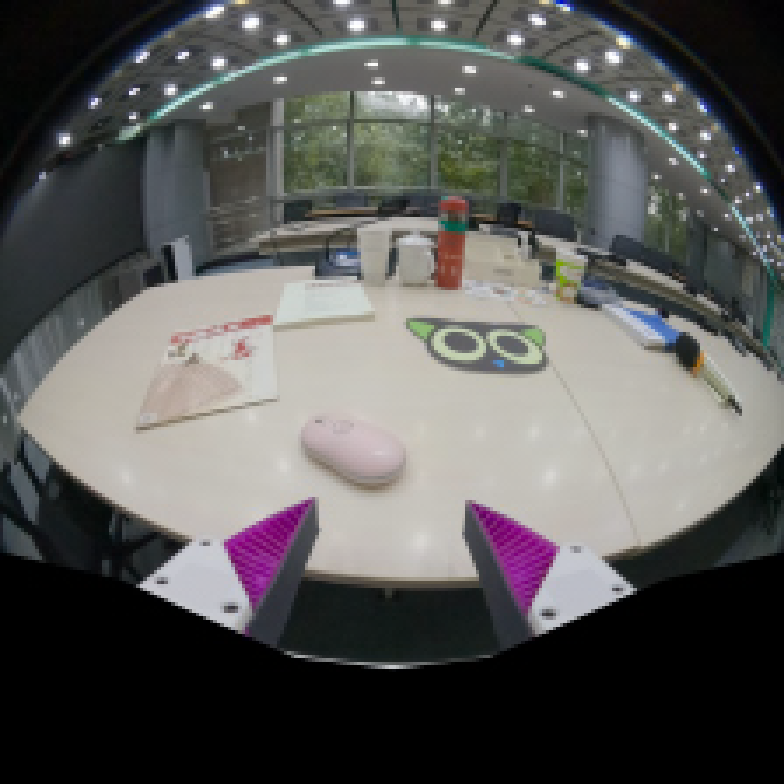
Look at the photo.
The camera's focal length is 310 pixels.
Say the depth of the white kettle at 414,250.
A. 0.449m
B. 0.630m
B. 0.630m
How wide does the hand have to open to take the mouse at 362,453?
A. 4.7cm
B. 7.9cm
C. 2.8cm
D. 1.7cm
A. 4.7cm
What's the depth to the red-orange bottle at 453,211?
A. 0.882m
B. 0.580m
B. 0.580m
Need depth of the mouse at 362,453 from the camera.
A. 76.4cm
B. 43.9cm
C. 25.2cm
C. 25.2cm
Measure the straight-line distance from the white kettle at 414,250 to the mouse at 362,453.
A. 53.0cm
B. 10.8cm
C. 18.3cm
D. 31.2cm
A. 53.0cm
